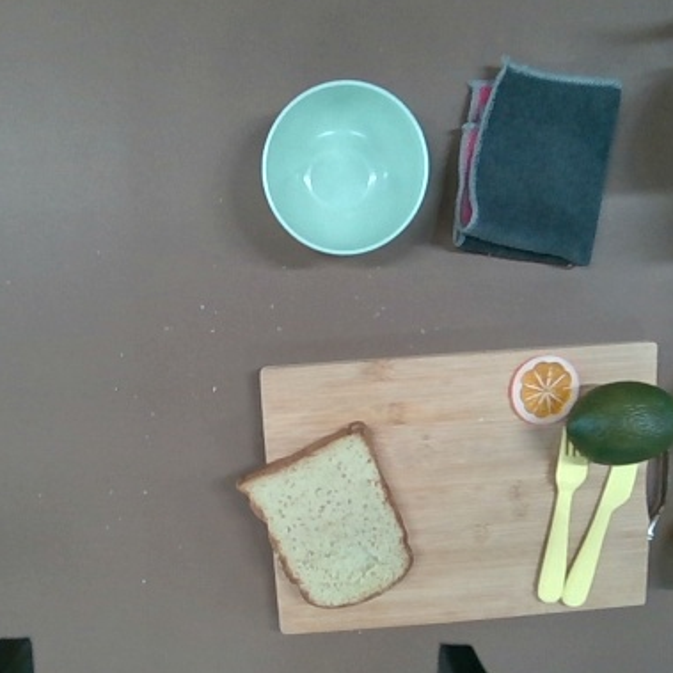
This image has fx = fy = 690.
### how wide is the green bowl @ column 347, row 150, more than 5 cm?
Yes

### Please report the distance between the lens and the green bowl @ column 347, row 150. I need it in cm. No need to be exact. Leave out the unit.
52

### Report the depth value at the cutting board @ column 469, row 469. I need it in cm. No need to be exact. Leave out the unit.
58

